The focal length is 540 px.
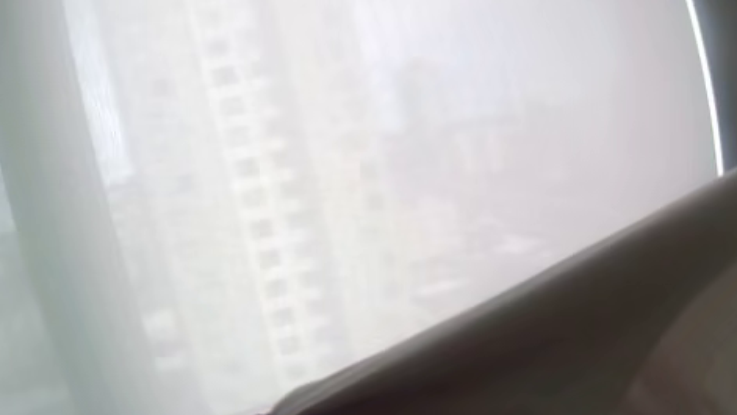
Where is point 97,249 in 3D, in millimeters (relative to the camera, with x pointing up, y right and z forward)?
(-33, -237, 432)

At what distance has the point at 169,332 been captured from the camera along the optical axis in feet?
1.524

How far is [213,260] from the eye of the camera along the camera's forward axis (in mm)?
474

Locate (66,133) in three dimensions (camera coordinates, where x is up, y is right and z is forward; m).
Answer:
(0.072, -0.255, 0.412)

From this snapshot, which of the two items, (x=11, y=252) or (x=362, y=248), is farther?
(x=362, y=248)

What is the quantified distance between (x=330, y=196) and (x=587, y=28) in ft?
1.282

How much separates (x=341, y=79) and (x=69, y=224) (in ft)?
0.926

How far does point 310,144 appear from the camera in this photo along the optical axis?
1.636ft

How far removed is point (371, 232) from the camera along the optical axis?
529 mm

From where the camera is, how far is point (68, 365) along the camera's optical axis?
42.9cm

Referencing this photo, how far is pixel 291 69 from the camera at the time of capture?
0.483 m

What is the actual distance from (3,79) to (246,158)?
234 mm

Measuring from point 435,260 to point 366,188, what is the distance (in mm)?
108

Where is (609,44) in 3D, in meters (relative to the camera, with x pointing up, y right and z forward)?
(0.214, 0.313, 0.625)

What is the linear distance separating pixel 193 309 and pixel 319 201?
15.5cm

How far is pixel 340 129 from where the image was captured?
1.660 ft

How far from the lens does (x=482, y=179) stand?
1.868 feet

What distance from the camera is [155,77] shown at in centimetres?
43.8

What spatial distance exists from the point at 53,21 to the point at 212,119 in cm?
17.2

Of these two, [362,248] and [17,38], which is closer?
[17,38]
